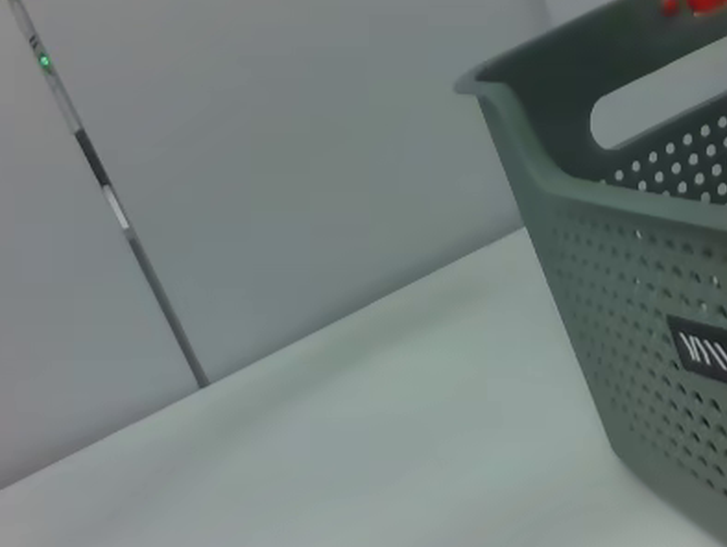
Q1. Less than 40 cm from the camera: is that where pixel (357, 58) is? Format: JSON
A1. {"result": false}

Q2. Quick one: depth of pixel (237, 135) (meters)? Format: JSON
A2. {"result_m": 0.866}

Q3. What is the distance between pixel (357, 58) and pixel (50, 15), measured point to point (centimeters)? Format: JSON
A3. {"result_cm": 22.8}

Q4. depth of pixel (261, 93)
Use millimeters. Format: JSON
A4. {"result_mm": 863}

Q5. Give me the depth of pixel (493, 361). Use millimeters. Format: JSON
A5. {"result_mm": 701}

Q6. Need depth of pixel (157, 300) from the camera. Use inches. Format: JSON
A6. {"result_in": 34.6}

